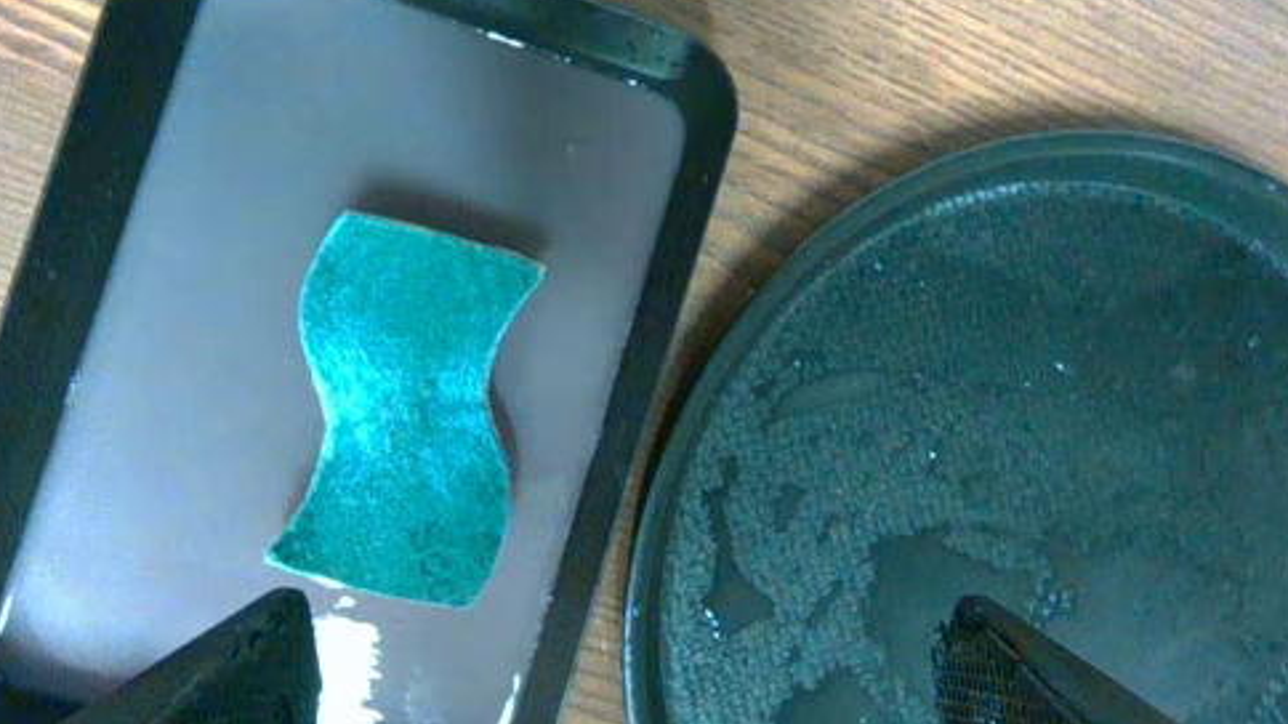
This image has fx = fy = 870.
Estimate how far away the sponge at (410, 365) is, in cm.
26.8
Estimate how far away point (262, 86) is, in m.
0.29
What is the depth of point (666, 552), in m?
0.30
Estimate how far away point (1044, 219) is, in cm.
33.3
